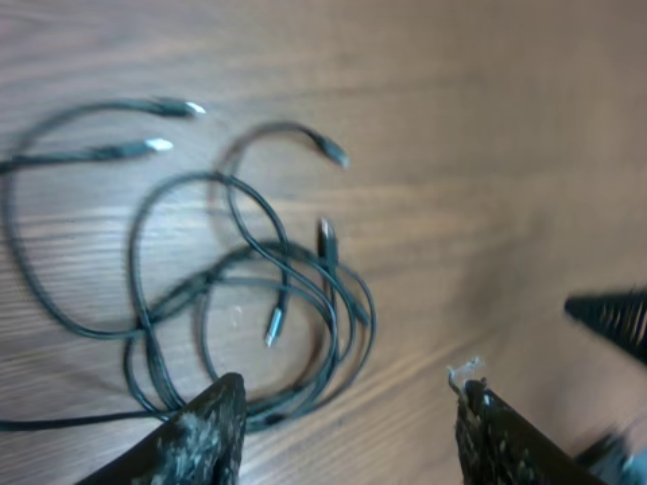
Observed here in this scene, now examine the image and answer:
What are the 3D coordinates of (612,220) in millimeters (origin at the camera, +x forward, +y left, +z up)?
(599, -418, 32)

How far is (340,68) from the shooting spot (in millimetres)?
392

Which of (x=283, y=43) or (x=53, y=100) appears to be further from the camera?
(x=283, y=43)

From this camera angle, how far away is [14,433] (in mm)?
276

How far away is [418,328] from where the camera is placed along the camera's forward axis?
0.424 meters

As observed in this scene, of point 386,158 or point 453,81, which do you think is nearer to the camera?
point 386,158

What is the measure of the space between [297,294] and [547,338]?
34.5 centimetres

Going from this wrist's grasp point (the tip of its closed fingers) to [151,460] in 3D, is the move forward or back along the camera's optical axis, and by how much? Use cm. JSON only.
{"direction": "back", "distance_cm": 3.4}

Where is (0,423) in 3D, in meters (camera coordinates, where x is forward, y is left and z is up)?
(0.273, 0.190, -0.107)

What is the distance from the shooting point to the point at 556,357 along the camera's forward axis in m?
0.527

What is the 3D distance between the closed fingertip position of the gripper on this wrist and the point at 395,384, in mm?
335

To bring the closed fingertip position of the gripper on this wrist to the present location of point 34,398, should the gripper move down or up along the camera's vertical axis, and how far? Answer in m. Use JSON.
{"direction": "down", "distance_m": 0.062}

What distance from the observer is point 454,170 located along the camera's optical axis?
1.488 ft

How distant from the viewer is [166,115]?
0.322 metres

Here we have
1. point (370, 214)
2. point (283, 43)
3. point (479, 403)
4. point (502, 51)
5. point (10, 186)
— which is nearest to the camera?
point (479, 403)

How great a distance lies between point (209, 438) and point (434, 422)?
1.340 feet

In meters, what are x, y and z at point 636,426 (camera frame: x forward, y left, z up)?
(0.616, -0.470, -0.277)

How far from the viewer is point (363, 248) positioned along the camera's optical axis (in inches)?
15.63

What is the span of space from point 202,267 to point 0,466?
164mm

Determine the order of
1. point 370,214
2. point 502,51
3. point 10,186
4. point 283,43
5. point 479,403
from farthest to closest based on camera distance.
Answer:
point 502,51 > point 370,214 > point 283,43 > point 10,186 > point 479,403

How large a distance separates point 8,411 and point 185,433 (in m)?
0.275

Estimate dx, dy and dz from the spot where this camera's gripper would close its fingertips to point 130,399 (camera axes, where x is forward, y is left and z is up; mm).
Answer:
(210, 136, -72)

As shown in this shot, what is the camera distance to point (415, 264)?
1.393 ft

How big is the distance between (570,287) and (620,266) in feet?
0.431

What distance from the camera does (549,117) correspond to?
21.07 inches

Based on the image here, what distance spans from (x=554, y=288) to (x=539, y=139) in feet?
0.619

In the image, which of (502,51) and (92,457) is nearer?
(92,457)
